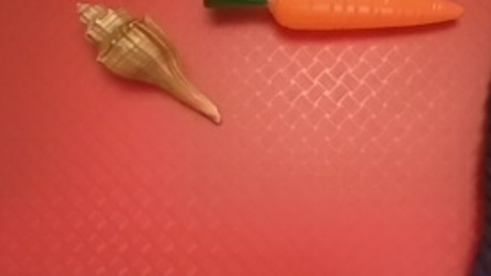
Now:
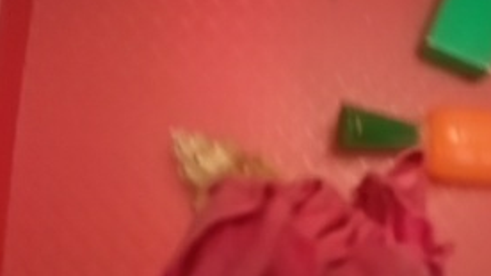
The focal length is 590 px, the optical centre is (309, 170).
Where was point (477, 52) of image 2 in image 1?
out of view
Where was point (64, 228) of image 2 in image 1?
[7, 92]
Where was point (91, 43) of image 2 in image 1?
out of view
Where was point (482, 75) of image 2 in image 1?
out of view
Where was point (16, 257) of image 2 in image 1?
out of view
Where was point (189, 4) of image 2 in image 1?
out of view
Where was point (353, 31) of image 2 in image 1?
out of view
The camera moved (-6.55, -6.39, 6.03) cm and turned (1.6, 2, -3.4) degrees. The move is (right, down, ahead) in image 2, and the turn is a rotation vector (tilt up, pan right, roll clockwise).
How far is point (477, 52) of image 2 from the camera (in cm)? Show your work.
Match in image 1: out of view, so can't triangulate
Depth by eye ~ 22.9 cm
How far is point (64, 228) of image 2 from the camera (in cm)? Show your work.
Match in image 1: (7, 92)
Lens distortion: too large to triangulate
Depth by eye ~ 22.9 cm
